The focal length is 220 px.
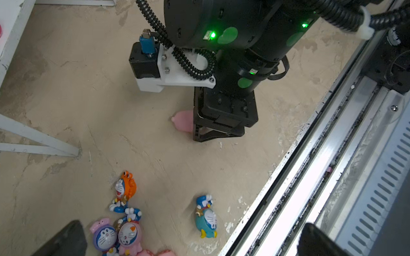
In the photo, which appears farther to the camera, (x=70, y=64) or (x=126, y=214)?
(x=70, y=64)

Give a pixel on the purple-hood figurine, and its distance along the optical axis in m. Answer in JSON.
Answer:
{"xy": [104, 236], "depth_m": 0.277}

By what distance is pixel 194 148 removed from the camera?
13.20 inches

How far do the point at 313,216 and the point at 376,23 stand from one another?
10.14 inches

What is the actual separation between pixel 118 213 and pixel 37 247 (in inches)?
4.61

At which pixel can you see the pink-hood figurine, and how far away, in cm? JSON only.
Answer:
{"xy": [128, 234], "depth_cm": 27.8}

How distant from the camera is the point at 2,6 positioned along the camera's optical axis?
0.678ft

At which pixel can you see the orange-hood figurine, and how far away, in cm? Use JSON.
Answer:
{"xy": [124, 189], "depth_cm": 29.2}

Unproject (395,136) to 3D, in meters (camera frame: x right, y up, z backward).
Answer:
(0.284, -0.010, -0.341)

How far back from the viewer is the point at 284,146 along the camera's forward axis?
1.110 ft

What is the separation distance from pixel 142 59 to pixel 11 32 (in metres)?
0.134

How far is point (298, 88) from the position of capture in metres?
0.364

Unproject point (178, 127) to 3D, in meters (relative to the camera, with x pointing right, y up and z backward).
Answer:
(-0.044, 0.002, -0.344)

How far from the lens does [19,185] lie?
1.044 ft

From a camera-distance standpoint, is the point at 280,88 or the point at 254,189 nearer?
the point at 254,189

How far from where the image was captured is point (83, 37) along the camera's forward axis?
390 millimetres

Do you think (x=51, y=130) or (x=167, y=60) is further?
(x=51, y=130)

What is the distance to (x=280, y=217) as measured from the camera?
12.34 inches

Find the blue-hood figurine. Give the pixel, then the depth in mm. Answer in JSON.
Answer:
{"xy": [206, 217], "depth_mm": 284}

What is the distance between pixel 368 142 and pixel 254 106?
0.698ft

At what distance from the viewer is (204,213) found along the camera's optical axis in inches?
11.33
